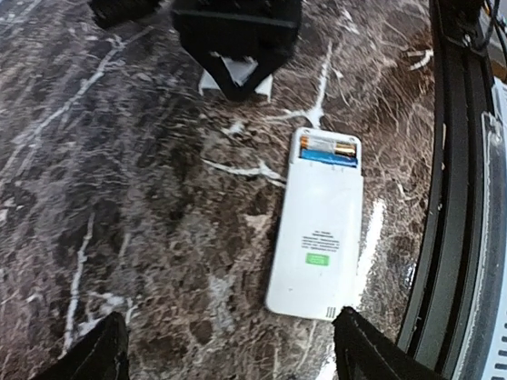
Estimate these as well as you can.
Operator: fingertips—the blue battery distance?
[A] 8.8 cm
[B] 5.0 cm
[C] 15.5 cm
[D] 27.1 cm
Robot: C
